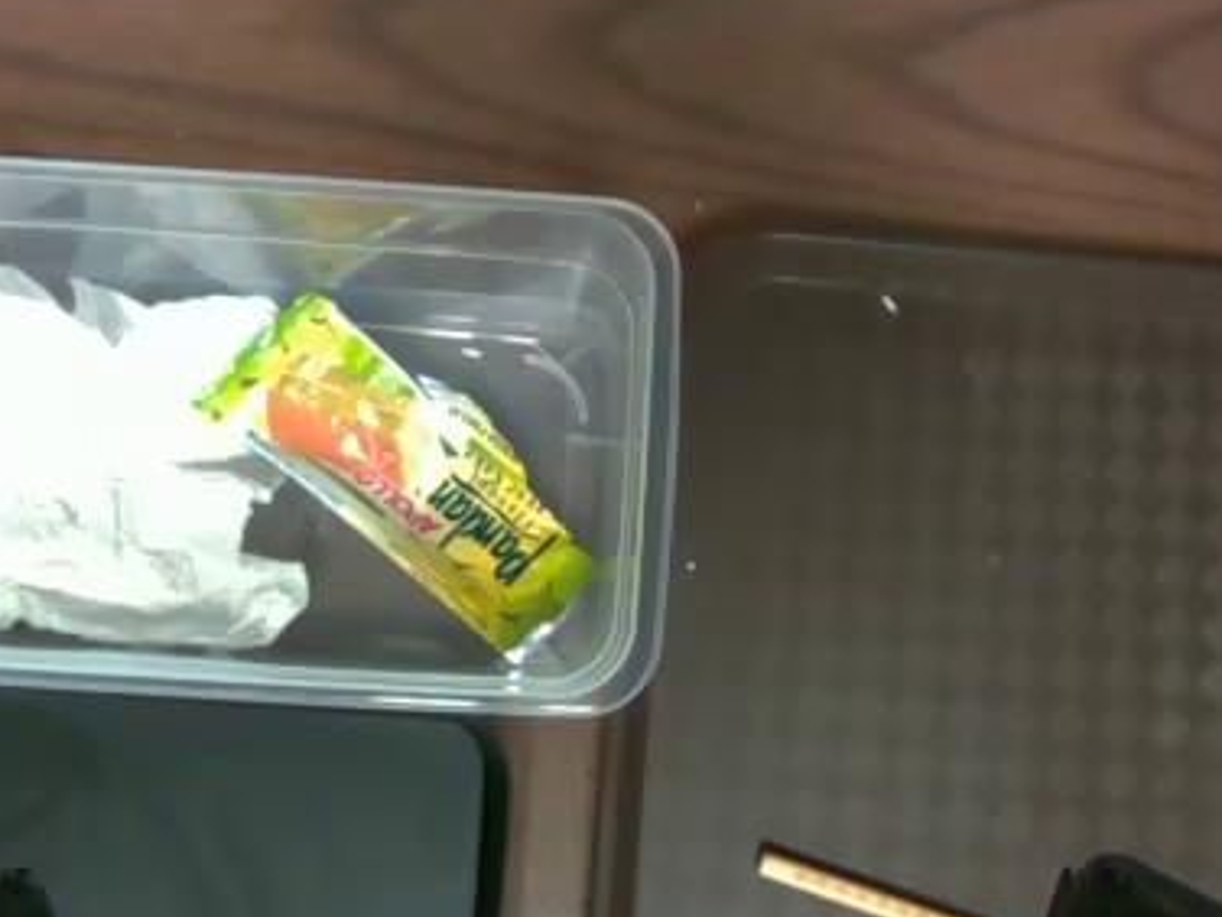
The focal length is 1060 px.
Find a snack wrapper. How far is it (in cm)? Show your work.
Position in the image: (385, 440)
Endpoints: (254, 341), (573, 594)
Apparent size = √((573 − 254)² + (594 − 341)²) = 407 px
Physical size ≈ 13.1 cm
Depth = focal length × physical size ÷ apparent size = 1060 × 13.1 ÷ 407 = 34.1 cm
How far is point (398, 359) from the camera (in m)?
0.363
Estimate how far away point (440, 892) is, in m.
0.352
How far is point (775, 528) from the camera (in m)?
0.367
